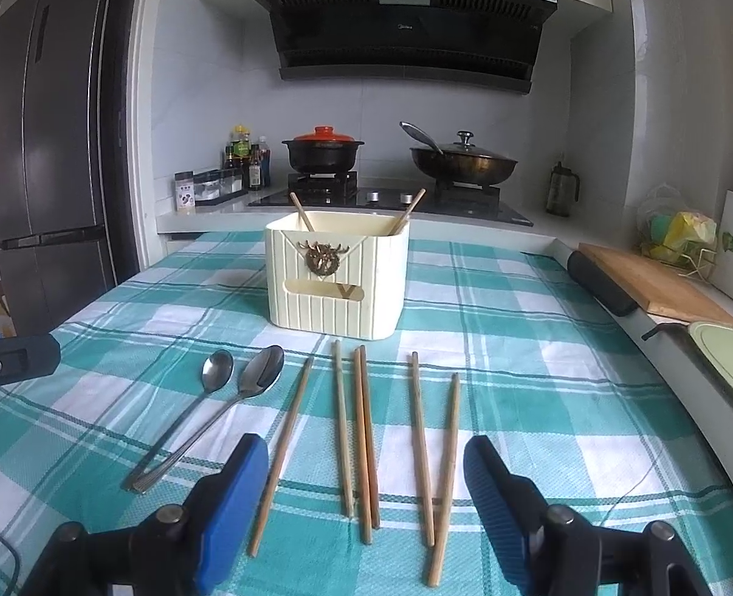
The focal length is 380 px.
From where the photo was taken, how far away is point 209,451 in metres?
0.262

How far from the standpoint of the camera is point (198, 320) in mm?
469

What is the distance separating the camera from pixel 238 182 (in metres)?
1.177

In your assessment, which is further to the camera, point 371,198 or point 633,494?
point 371,198

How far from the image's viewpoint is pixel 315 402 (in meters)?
0.330

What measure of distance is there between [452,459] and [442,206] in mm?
834

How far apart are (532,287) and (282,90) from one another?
1186mm

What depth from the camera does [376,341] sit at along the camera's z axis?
0.438m

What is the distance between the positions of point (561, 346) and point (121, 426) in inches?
20.06

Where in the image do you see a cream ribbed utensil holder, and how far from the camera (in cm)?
[337,278], 41.7 cm

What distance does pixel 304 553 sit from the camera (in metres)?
0.188

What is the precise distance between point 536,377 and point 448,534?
0.230 meters

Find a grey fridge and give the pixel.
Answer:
[45,144]

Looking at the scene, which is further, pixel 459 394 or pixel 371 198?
pixel 371 198

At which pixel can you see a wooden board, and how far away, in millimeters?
[653, 287], 458 millimeters

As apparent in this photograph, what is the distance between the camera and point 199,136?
1.060 meters

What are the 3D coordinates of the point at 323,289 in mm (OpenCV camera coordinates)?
(-50, -10, 428)

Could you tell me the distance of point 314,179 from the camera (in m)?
1.092

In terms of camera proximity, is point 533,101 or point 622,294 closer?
point 622,294

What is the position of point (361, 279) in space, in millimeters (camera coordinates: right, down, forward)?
(-6, -20, 412)
